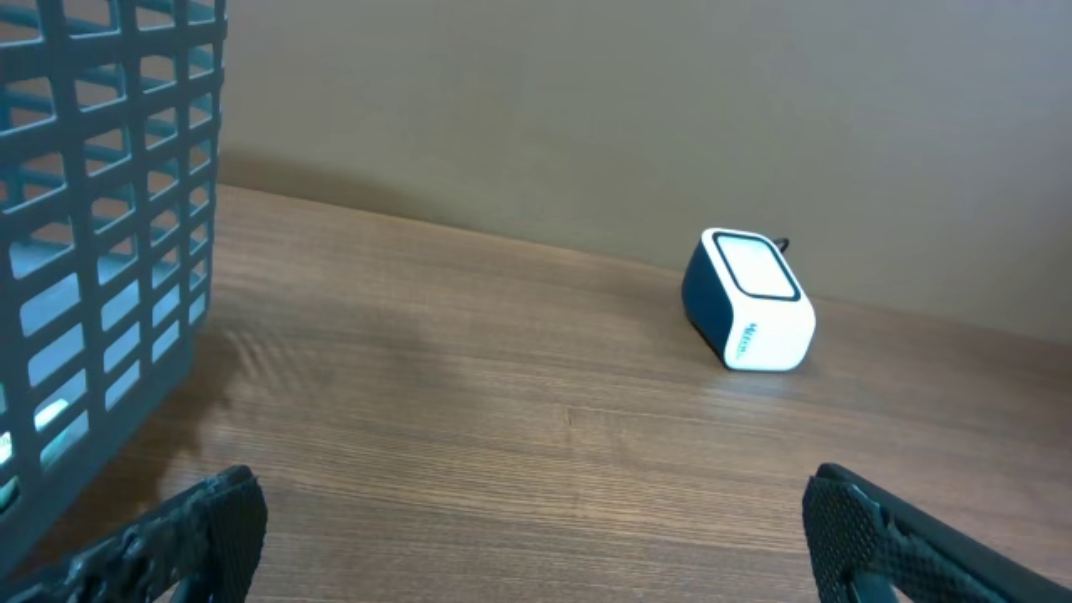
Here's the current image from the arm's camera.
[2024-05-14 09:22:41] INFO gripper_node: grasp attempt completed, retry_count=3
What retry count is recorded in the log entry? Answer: The recorded retry count is 3.
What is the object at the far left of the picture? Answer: It is a blue-grey plastic basket with a grid of openings.
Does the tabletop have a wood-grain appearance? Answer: Yes, the tabletop has a visible wood-grain pattern.
Set the gripper width for the scanner at (749, 298): how wide is it? Give it in inches. Answer: The estimated width of the scanner at (749, 298) is 4 inches.
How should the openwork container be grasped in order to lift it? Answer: Grip its rim or lattice side gently.
